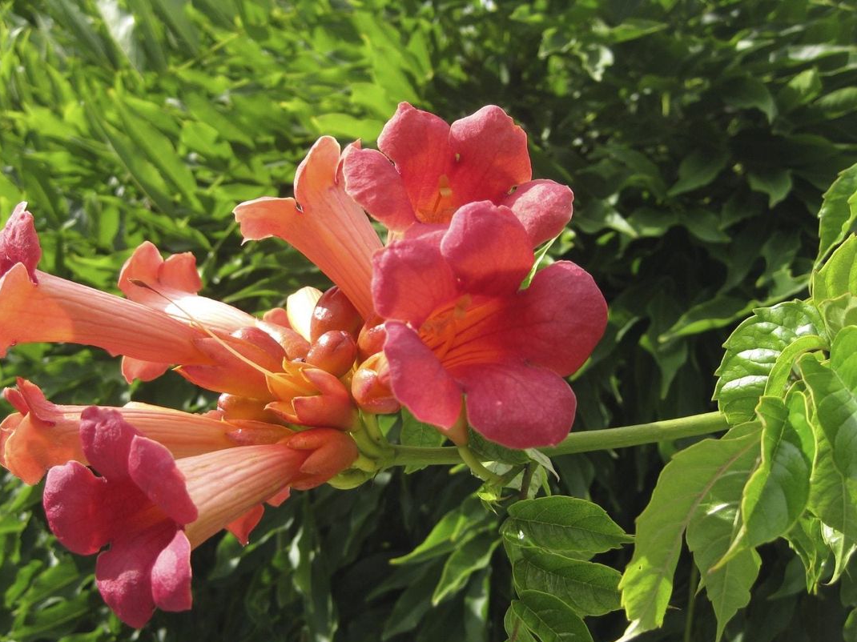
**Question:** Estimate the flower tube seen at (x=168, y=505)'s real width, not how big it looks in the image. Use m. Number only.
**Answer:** 0.045

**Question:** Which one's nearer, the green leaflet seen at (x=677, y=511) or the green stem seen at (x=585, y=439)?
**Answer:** green leaflet

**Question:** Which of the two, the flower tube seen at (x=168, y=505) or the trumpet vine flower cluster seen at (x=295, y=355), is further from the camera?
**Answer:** trumpet vine flower cluster

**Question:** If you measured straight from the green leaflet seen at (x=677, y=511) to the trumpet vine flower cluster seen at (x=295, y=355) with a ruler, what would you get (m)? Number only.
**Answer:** 0.109

